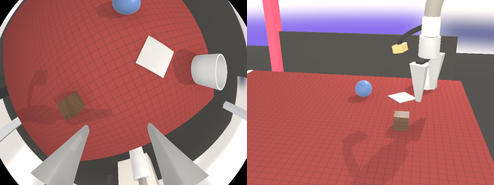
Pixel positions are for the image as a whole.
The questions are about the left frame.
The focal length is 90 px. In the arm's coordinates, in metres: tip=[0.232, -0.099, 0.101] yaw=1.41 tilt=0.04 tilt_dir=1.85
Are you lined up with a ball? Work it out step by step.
Ball: pixel (126, 6)
Where the gripper would land: (117, 110)
Offset right in the picture ≈ 0.023 m
Offset up in the picture ≈ 0.208 m
Picture right, in the arm's axes = (cos(yaw), sin(yaw)) = (cos(1.41), sin(1.41)) = (0.160, 0.987)
Picture up, in the arm's axes = (-sin(yaw), cos(yaw)) = (-0.987, 0.160)
Move = offset right · picture right + offset up · picture up = 0.023 · (0.160, 0.987) + 0.208 · (-0.987, 0.160) = (-0.202, 0.056) m
Goal = tip + move = (0.232, -0.099) + (-0.202, 0.056) = (0.030, -0.043) m
Length of the move = √((-0.202)² + 0.056²) = 0.210 m
Lined up (within 0.02 m)? 0.210 ≥ 0.02, so no
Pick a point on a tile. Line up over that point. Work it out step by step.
Tile: pixel (155, 56)
Where the gripper would land: (117, 110)
Offset right in the picture ≈ 0.085 m
Offset up in the picture ≈ 0.115 m
Picture right, in the arm's axes = (cos(yaw), sin(yaw)) = (cos(1.41), sin(1.41)) = (0.160, 0.987)
Picture up, in the arm's axes = (-sin(yaw), cos(yaw)) = (-0.987, 0.160)
Move = offset right · picture right + offset up · picture up = 0.085 · (0.160, 0.987) + 0.115 · (-0.987, 0.160) = (-0.100, 0.102) m
Goal = tip + move = (0.232, -0.099) + (-0.100, 0.102) = (0.132, 0.003) m
Length of the move = √((-0.100)² + 0.102²) = 0.143 m
Lined up before moving (within 0.02 m)? 0.143 ≥ 0.02, so no
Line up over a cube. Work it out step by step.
Cube: pixel (71, 105)
Where the gripper would land: (117, 110)
Offset right in the picture ≈ -0.086 m
Offset up in the picture ≈ 0.030 m
Picture right, in the arm's axes = (cos(yaw), sin(yaw)) = (cos(1.41), sin(1.41)) = (0.160, 0.987)
Picture up, in the arm's axes = (-sin(yaw), cos(yaw)) = (-0.987, 0.160)
Move = offset right · picture right + offset up · picture up = -0.086 · (0.160, 0.987) + 0.030 · (-0.987, 0.160) = (-0.043, -0.080) m
Goal = tip + move = (0.232, -0.099) + (-0.043, -0.080) = (0.189, -0.179) m
Length of the move = √((-0.043)² + (-0.080)²) = 0.091 m
Lined up before moving (within 0.02 m)? 0.091 ≥ 0.02, so no
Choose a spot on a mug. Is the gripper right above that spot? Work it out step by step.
Mug: pixel (208, 70)
Where the gripper would land: (117, 110)
Offset right in the picture ≈ 0.197 m
Offset up in the picture ≈ 0.095 m
Picture right, in the arm's axes = (cos(yaw), sin(yaw)) = (cos(1.41), sin(1.41)) = (0.160, 0.987)
Picture up, in the arm's axes = (-sin(yaw), cos(yaw)) = (-0.987, 0.160)
Move = offset right · picture right + offset up · picture up = 0.197 · (0.160, 0.987) + 0.095 · (-0.987, 0.160) = (-0.062, 0.210) m
Goal = tip + move = (0.232, -0.099) + (-0.062, 0.210) = (0.170, 0.111) m
Length of the move = √((-0.062)² + 0.210²) = 0.219 m
Lined up (within 0.02 m)? 0.219 ≥ 0.02, so no
